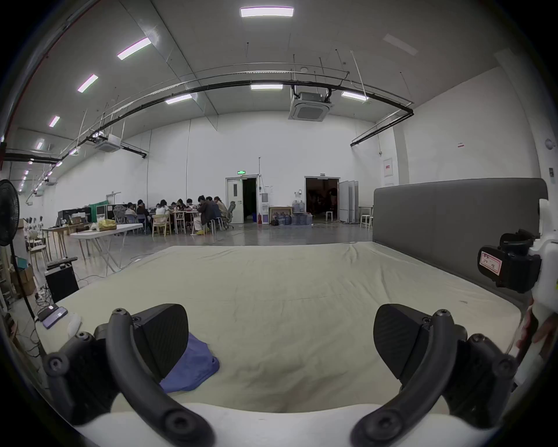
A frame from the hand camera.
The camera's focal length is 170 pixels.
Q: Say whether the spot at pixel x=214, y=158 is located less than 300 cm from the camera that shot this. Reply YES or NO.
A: NO
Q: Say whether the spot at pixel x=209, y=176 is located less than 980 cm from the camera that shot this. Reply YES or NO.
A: YES
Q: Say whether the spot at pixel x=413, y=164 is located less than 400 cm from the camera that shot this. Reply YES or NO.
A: NO
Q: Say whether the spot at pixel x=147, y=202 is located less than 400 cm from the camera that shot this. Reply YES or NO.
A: NO
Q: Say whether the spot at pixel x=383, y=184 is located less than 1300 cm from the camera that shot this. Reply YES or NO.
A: YES
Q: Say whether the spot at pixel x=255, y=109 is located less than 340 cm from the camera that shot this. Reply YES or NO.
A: NO
